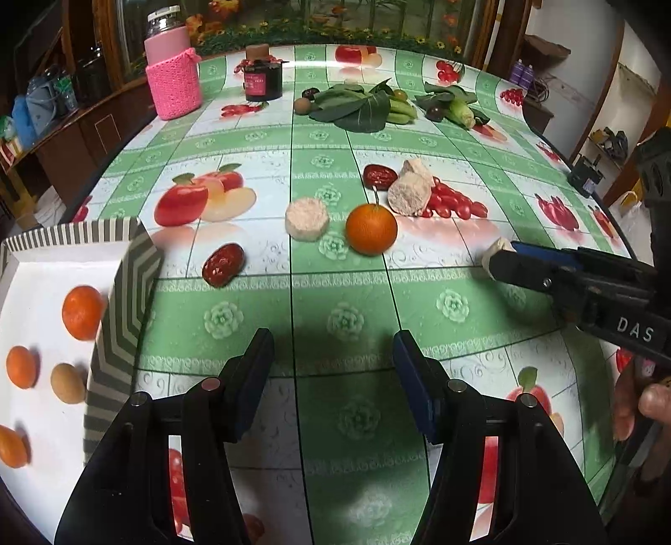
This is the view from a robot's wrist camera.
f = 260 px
Tell me the distance between the surface at (135, 335) and the surface at (469, 247). Use inches. Answer in JSON. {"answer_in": 8.9}
How far off is the surface at (469, 247) from whoever took this picture in inches? Answer in JSON. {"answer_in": 6.8}
camera to the surface at (135, 335) distance pls
Use inches. Answer in JSON. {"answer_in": 4.3}
Tell me the distance between the surface at (394, 167) and the surface at (430, 131). Use inches. Answer in JSON. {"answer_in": 4.9}
